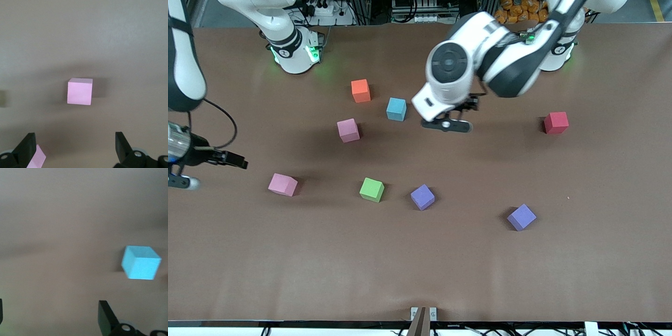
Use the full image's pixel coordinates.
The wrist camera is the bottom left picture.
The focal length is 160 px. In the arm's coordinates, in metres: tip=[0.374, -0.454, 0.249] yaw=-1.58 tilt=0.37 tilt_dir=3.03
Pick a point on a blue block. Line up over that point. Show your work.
Blue block: pixel (140, 263)
Where the gripper would land: (60, 225)
Error right in the picture ≈ 0.182 m
Error up in the picture ≈ -0.069 m
Picture right, in the arm's axes = (cos(yaw), sin(yaw)) = (cos(-1.58), sin(-1.58)) = (-0.009, -1.000)
Picture up, in the arm's axes = (-sin(yaw), cos(yaw)) = (1.000, -0.009)
Move = error right * picture right + error up * picture up = 0.182 * (-0.009, -1.000) + (-0.069) * (1.000, -0.009) = (-0.071, -0.181) m
New position = tip + move = (0.374, -0.454) + (-0.071, -0.181) = (0.303, -0.635) m
Length of the move = sqrt((-0.071)^2 + (-0.181)^2) = 0.194 m
Lined up before moving (within 0.02 m)? 0.194 >= 0.02, so no
